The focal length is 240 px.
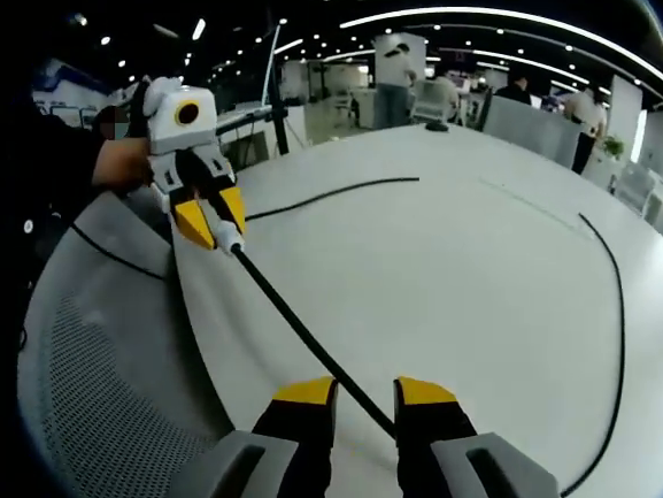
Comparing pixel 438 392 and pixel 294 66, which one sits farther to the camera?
pixel 294 66

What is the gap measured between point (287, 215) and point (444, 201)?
0.27m

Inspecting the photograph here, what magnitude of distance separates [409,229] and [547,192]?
437 mm

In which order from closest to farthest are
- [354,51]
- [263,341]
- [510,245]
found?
[263,341] < [510,245] < [354,51]

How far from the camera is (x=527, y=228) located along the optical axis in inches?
12.11

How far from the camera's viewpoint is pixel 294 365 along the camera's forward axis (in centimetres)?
19.5

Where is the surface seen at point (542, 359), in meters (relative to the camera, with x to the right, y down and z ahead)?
(0.201, 0.105, 0.149)

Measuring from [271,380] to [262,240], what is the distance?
209mm

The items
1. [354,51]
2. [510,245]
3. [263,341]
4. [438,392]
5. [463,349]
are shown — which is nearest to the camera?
[438,392]

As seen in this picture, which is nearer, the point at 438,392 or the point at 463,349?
the point at 438,392

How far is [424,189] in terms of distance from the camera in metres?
0.42

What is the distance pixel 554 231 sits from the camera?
29.2 centimetres

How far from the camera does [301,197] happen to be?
0.44 m

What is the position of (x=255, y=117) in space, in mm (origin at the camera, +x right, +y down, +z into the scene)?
(-205, -343, 552)

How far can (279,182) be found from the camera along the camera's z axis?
51.4cm

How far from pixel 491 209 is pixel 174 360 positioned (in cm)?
50.6

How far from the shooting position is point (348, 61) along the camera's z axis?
439.6cm

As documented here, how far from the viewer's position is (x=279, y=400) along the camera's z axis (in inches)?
3.08

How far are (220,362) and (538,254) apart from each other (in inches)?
16.67

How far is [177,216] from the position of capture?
0.18m

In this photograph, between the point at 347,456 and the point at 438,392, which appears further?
the point at 347,456

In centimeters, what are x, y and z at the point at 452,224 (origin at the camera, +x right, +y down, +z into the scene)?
(17.9, -3.8, 33.0)

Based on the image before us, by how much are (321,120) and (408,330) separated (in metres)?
4.73
